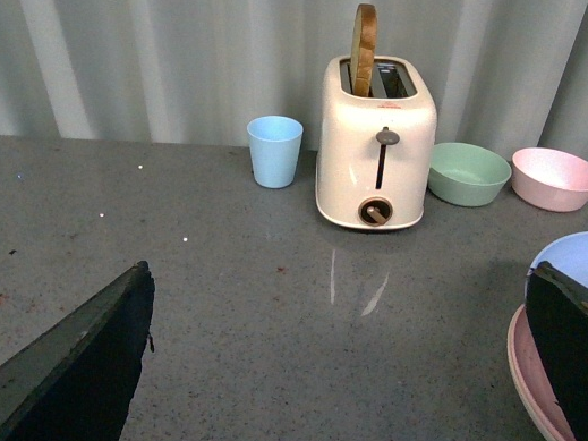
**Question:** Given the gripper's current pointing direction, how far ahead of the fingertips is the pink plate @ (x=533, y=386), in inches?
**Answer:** 6.4 inches

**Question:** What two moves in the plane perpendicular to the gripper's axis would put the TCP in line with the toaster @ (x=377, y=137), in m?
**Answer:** 0.076 metres right; 0.126 metres down

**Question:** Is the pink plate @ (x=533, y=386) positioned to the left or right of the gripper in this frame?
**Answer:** right

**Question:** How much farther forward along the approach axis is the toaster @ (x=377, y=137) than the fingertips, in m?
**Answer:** 0.357 metres

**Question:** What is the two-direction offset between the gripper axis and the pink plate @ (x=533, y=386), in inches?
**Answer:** 7.4 inches right; 10.4 inches down

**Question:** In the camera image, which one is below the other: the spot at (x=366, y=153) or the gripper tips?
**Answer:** the gripper tips

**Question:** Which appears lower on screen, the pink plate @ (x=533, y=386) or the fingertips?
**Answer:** the pink plate @ (x=533, y=386)

